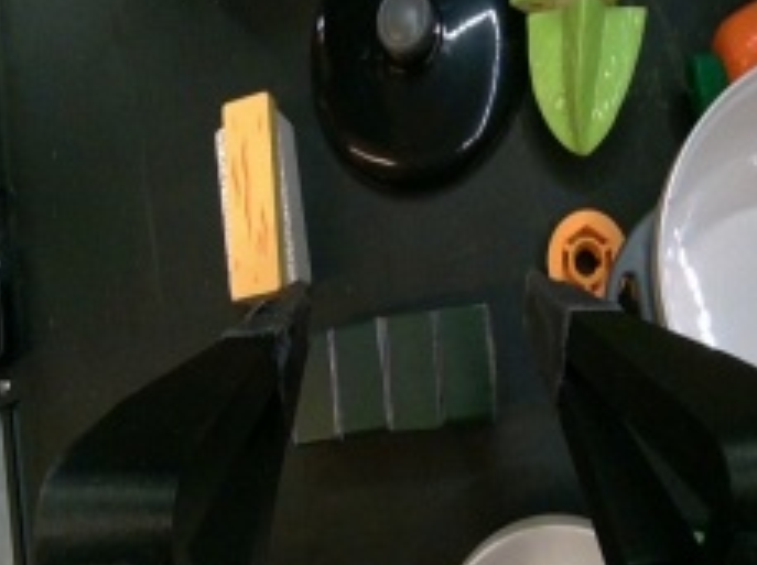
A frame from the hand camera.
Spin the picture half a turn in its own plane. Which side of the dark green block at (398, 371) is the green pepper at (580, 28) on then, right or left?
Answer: left
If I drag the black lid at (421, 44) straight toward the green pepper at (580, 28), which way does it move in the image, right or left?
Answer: right
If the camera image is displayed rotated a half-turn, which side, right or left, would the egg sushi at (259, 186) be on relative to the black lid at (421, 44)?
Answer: right
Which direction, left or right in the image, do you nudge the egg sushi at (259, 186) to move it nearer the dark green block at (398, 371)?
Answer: right
